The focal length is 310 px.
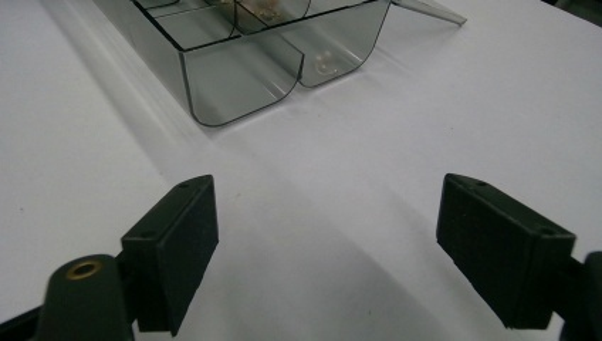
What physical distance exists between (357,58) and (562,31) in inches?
9.17

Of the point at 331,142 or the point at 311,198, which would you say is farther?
the point at 331,142

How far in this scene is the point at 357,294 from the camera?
4.36 inches

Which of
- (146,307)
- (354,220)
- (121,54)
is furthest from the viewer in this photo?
(121,54)

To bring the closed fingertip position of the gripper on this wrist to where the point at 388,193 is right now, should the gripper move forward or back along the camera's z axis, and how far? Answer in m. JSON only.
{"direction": "forward", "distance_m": 0.028}

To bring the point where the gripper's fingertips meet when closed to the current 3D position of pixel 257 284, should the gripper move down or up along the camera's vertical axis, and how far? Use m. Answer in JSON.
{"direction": "down", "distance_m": 0.034}

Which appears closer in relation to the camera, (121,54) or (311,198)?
(311,198)

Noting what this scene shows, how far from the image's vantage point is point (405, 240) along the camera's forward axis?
0.416ft

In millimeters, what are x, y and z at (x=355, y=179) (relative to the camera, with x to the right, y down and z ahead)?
(25, 4, 143)

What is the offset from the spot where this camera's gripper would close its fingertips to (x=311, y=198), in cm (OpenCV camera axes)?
(-0.4, 0.5, 2.1)

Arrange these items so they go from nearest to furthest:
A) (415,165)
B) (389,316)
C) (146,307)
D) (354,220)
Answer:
(146,307), (389,316), (354,220), (415,165)

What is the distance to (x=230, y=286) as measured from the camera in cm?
10.7

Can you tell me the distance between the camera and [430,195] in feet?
0.470

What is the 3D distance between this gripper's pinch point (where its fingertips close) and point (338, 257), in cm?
2.8

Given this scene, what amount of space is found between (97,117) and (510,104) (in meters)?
0.238

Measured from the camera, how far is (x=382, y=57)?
8.30 inches

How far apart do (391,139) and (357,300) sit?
0.086 metres

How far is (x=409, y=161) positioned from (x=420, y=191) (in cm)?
1.8

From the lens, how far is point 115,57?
172 millimetres

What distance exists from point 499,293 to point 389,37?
0.204m

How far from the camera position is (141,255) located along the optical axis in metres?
0.059

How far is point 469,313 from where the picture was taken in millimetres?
112

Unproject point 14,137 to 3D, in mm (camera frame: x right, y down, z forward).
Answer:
(-122, -14, 131)

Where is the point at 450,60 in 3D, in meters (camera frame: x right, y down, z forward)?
(0.109, -0.080, 0.222)

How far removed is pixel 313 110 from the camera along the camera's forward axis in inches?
6.60

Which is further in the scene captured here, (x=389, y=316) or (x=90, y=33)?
(x=90, y=33)

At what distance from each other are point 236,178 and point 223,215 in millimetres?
19
